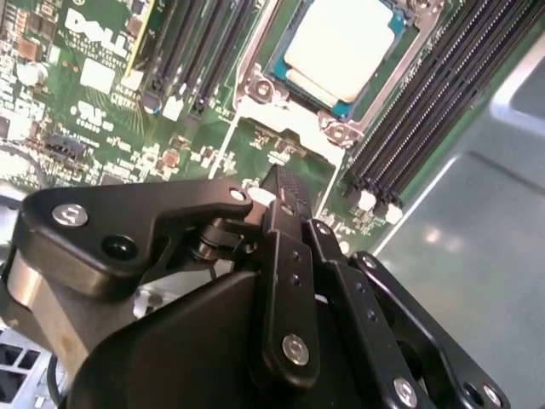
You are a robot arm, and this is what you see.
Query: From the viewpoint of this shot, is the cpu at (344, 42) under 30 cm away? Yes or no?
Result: yes
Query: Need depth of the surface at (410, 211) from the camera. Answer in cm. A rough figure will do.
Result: Estimated at 21 cm.
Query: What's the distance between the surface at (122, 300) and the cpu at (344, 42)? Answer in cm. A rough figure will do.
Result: 14 cm
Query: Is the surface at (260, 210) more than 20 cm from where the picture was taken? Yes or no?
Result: no
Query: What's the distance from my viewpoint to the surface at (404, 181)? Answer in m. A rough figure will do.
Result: Around 0.20 m.
